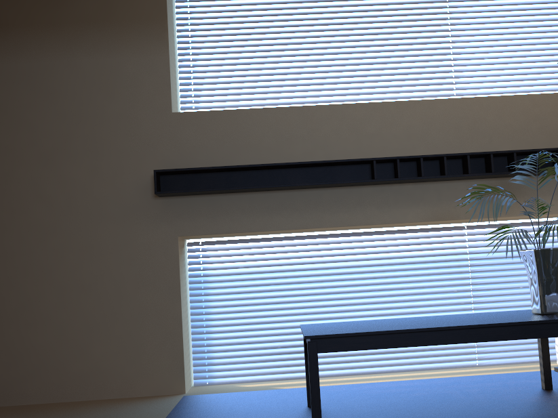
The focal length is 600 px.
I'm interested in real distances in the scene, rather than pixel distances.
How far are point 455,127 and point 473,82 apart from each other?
2.30 ft

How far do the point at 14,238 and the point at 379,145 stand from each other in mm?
3387

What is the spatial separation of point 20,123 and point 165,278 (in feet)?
6.34

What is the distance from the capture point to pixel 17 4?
570 cm

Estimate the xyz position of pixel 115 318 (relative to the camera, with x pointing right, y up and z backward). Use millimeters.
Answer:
(-1450, -971, -5369)

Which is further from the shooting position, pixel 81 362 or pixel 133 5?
pixel 133 5

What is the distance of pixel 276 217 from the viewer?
17.9ft

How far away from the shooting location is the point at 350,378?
548cm

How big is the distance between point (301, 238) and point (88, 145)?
214 cm

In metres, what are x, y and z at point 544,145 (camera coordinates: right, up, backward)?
(2.47, 0.59, -5.52)

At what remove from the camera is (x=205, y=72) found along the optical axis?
19.6 feet

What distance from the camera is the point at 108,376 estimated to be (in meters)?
5.31

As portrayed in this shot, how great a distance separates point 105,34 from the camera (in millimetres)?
5662

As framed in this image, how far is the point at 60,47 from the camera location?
18.5ft

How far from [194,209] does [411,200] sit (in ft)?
6.49

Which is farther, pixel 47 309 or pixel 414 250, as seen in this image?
pixel 414 250

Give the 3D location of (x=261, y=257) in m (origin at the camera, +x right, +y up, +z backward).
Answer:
(-0.17, -0.47, -5.78)

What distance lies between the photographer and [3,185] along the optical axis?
551 cm

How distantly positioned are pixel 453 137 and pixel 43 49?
3.84m

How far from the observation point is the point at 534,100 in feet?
18.3
